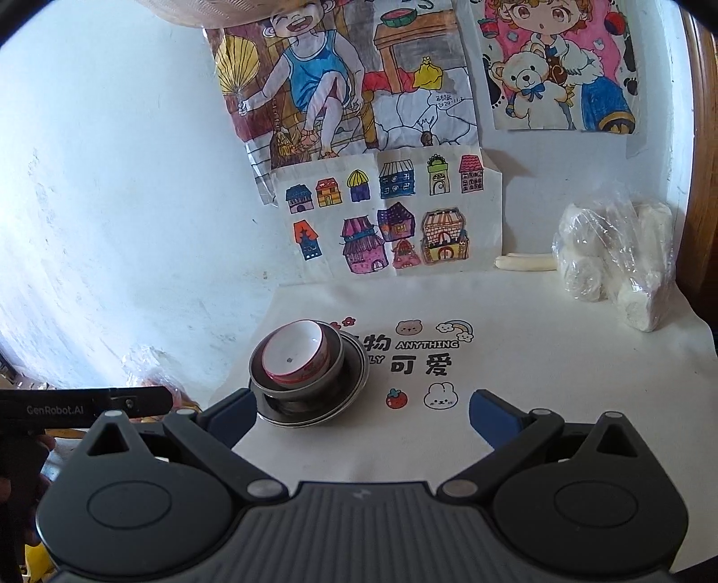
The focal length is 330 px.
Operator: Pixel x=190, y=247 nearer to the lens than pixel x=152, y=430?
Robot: no
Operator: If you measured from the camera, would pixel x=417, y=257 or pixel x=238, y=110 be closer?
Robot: pixel x=238, y=110
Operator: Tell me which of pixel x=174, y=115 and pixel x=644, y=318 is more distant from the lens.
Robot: pixel x=174, y=115
